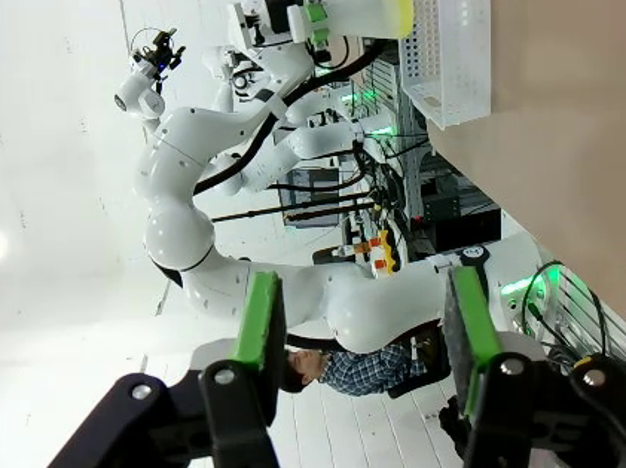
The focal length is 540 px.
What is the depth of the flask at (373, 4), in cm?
78.5
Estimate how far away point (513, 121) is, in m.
0.66
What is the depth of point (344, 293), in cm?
88.0
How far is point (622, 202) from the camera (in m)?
0.45
